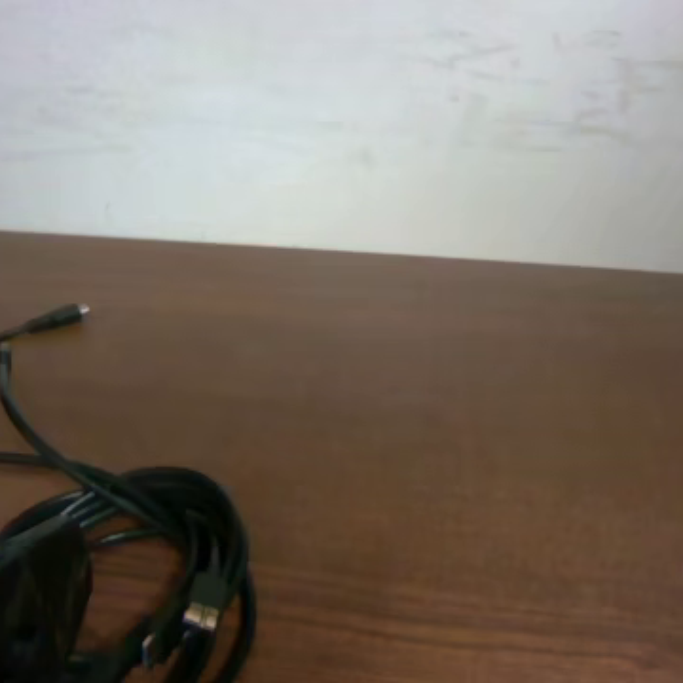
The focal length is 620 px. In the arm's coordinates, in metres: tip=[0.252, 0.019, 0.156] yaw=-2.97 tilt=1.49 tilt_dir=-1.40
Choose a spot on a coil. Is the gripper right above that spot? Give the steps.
Coil: pixel (152, 532)
Spot straight below the gripper: below the image
Offset right in the image ≈ -0.119 m
Offset up in the image ≈ 0.153 m
Image right, in the arm's axes = (cos(yaw), sin(yaw)) = (cos(-2.97), sin(-2.97)) = (-0.985, -0.171)
Image up, in the arm's axes = (-sin(yaw), cos(yaw)) = (0.171, -0.985)
Move = offset right · image right + offset up · image up = -0.119 · (-0.985, -0.171) + 0.153 · (0.171, -0.985) = (0.143, -0.130) m
New position = tip + move = (0.252, 0.019) + (0.143, -0.130) = (0.395, -0.111) m
Length of the move = √(0.143² + (-0.130)²) = 0.193 m
Lined up (within 0.02 m)? 0.193 ≥ 0.02, so no
